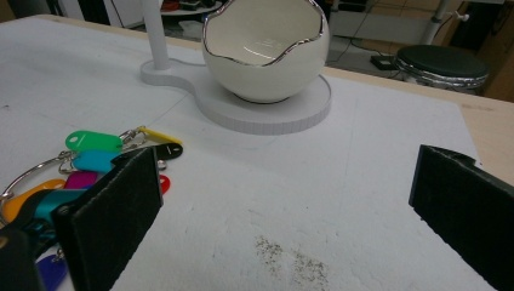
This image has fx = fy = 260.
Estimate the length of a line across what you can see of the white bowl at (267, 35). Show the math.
True size: about 12.2 cm
Edge pixels: (203, 51), (326, 51)
Size in the image = 326 - 203 = 123 px
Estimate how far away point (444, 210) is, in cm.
7.3
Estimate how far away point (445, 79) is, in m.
0.90
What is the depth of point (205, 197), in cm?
20.8
